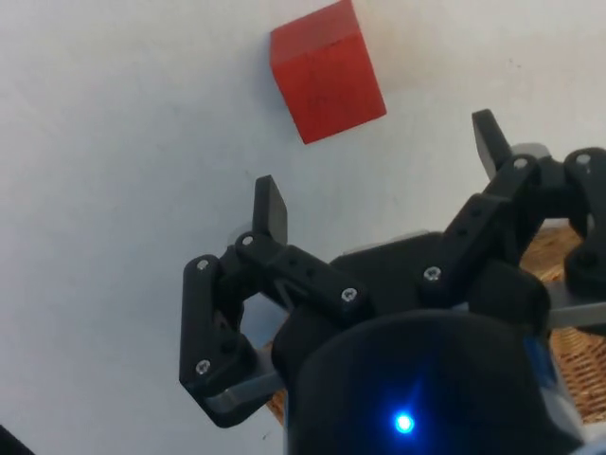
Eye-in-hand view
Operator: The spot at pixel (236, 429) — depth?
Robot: It's 57.4 centimetres away.
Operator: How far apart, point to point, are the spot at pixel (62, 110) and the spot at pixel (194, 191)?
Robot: I get 9.5 centimetres.
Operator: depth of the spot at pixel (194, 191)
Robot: 39.5 centimetres from the camera.
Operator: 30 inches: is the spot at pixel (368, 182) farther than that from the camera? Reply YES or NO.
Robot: NO
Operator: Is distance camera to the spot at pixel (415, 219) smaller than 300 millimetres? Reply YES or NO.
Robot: NO
